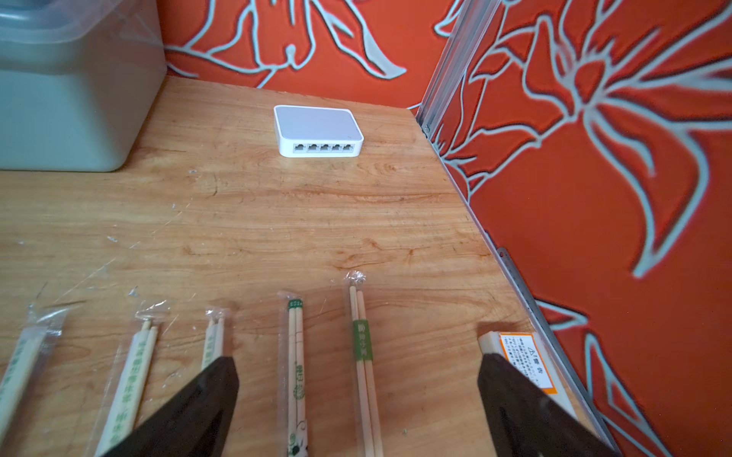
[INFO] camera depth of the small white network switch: 31.0 centimetres.
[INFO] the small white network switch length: 10.5 centimetres.
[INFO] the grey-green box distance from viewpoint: 16.5 centimetres.
